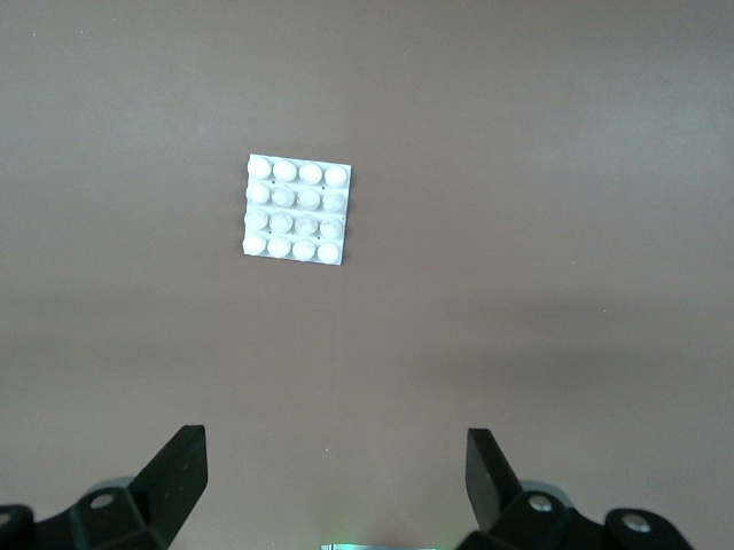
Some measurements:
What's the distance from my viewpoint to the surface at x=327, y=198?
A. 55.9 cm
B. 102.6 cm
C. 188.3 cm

A

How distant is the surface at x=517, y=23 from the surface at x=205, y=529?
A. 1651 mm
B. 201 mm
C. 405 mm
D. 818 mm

D

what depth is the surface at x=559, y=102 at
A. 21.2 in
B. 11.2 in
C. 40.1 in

A

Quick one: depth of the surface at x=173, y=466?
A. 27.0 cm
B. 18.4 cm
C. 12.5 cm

C

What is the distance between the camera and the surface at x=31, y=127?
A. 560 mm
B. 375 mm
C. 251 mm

A

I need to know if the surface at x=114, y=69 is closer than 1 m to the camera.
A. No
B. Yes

B

